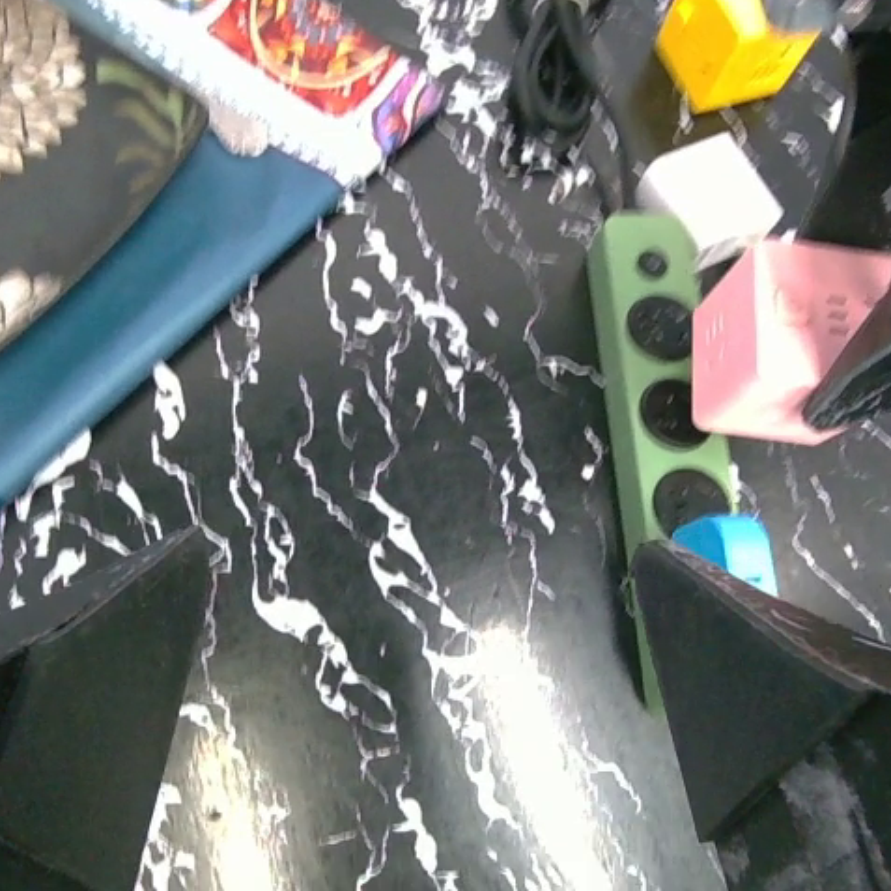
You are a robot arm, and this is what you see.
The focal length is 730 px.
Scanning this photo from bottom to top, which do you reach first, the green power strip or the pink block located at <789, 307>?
The green power strip.
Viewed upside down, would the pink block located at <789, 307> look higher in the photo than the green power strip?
No.
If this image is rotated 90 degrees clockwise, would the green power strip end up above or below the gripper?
Below.
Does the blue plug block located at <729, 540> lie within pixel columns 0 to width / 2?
No.
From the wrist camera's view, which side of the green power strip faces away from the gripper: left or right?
Right.
